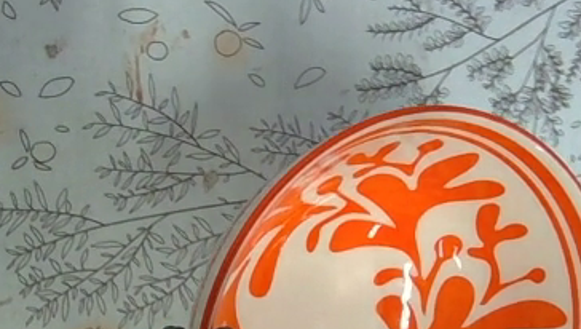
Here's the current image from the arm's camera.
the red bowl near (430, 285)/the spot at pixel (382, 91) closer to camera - the red bowl near (430, 285)
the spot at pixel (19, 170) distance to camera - 19 cm
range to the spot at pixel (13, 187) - 19 cm
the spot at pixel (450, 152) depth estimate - 18 cm
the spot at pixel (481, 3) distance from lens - 26 cm
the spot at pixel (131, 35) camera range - 21 cm
